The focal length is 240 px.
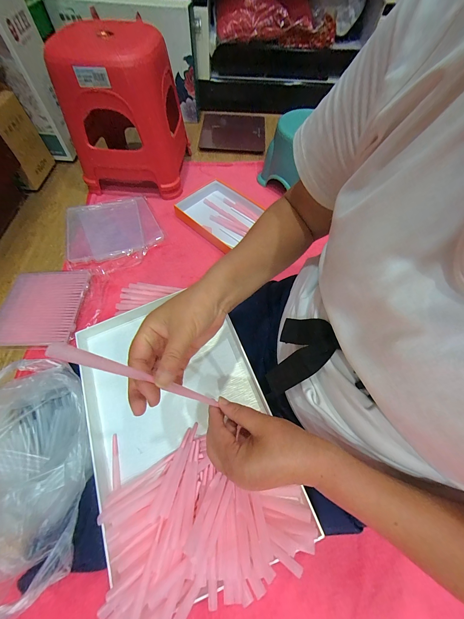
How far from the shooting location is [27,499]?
1.078 ft

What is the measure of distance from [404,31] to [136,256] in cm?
64.2

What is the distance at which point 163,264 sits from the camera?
2.267 feet

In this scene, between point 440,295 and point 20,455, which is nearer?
point 440,295

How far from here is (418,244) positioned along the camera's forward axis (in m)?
0.163

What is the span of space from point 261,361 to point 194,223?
523 millimetres

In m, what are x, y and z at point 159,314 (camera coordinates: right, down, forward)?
(-0.078, 0.006, 0.261)

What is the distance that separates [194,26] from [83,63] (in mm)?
570

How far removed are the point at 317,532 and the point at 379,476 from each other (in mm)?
122

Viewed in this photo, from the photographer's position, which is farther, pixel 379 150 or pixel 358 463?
pixel 358 463

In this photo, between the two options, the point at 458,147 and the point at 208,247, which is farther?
the point at 208,247

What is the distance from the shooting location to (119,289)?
2.123 ft

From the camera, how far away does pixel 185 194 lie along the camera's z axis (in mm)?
839

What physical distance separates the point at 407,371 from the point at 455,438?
44 millimetres

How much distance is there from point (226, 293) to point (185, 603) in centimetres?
34.1

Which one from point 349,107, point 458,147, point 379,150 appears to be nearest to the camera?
point 458,147

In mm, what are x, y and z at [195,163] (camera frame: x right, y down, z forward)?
(-137, -554, 923)

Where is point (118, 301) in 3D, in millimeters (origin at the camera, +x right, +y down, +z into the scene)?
(-291, -21, 622)

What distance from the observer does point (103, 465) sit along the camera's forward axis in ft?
1.159

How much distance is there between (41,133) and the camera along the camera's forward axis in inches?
31.06

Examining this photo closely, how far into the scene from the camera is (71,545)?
319mm

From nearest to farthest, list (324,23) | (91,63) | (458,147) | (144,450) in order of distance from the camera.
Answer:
1. (458,147)
2. (144,450)
3. (91,63)
4. (324,23)

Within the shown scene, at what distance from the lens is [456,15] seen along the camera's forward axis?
0.467 feet
